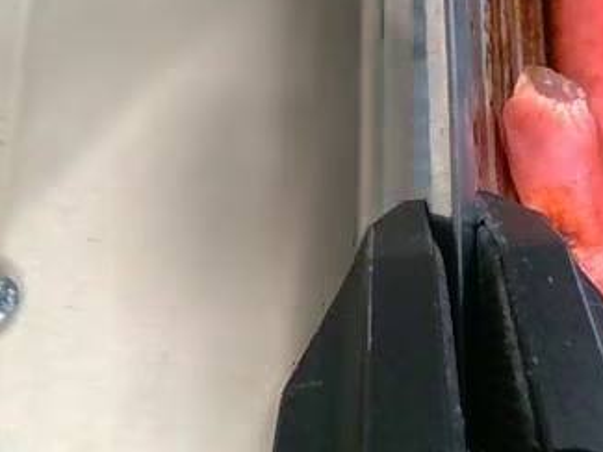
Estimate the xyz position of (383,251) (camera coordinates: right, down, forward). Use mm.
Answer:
(9, 3, 76)

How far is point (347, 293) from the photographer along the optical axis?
73 millimetres

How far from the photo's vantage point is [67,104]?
0.625ft

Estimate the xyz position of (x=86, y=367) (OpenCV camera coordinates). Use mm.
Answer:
(-52, 34, 191)

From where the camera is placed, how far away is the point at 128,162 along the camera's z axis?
8.23 inches

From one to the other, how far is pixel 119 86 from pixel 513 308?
16.4 centimetres

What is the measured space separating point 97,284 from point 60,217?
20 millimetres

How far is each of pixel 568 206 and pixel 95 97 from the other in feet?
0.437

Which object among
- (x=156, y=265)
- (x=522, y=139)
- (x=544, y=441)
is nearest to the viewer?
(x=544, y=441)

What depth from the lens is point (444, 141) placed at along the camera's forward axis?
0.085 metres

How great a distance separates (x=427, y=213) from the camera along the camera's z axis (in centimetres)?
8.4

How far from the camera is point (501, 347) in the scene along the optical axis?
6.6cm

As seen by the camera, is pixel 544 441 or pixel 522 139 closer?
pixel 544 441

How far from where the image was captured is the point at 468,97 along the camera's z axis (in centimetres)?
9.5

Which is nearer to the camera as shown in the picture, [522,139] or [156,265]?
[522,139]

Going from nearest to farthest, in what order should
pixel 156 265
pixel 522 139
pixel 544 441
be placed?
1. pixel 544 441
2. pixel 522 139
3. pixel 156 265

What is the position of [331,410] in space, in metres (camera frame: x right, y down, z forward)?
(0.003, 0.015, 0.063)

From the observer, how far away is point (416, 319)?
0.221 ft

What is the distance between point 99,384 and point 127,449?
19 mm

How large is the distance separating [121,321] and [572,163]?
13.2 cm

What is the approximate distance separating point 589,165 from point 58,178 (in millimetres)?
129

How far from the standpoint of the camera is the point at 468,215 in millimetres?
87
